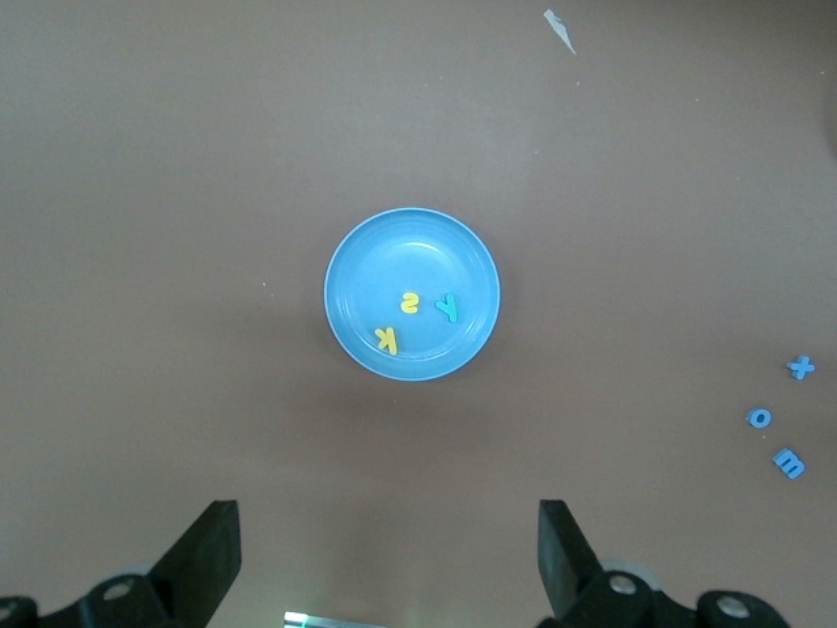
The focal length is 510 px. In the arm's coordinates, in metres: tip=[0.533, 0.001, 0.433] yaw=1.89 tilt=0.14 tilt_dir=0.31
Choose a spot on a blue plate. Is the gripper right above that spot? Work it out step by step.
Blue plate: at (411, 278)
Going straight down, the gripper lands at: (413, 288)
Offset right in the picture ≈ -0.003 m
Offset up in the picture ≈ 0.014 m
Picture right, in the arm's axes = (cos(yaw), sin(yaw)) = (cos(1.89), sin(1.89)) = (-0.314, 0.949)
Picture up, in the arm's axes = (-sin(yaw), cos(yaw)) = (-0.949, -0.314)
Move = offset right × picture right + offset up × picture up = -0.003 × (-0.314, 0.949) + 0.014 × (-0.949, -0.314) = (-0.012, -0.007) m
New position = tip + move = (0.533, 0.001) + (-0.012, -0.007) = (0.521, -0.006) m
Distance to move = √((-0.012)² + (-0.007)²) = 0.014 m
Lined up (within 0.02 m)? 0.014 < 0.02, so yes
